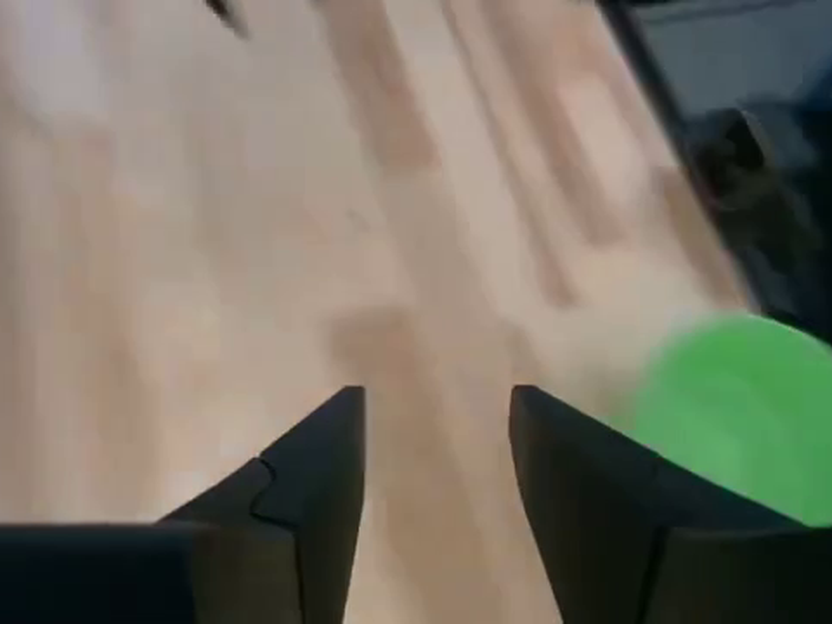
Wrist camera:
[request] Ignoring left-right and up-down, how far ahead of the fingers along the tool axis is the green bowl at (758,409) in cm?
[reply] About 13.7 centimeters.
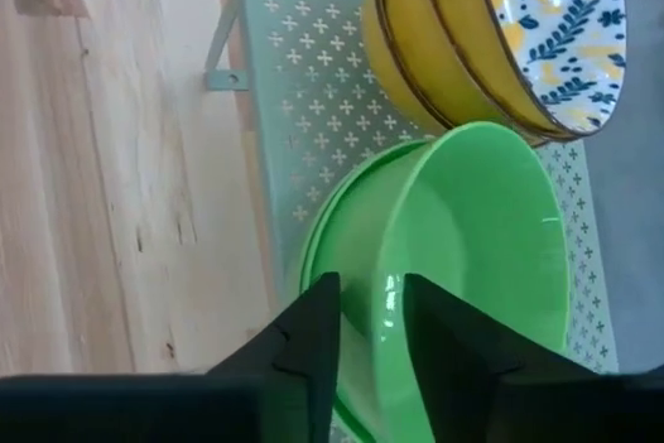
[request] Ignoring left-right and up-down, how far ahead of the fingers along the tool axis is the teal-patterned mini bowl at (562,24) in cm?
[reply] About 11.1 centimeters.
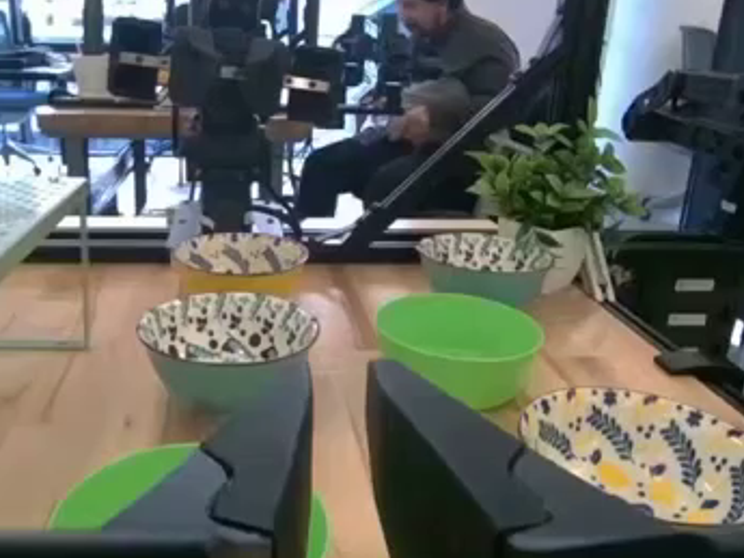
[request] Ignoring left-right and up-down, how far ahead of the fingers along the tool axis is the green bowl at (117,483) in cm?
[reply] About 18.6 centimeters.
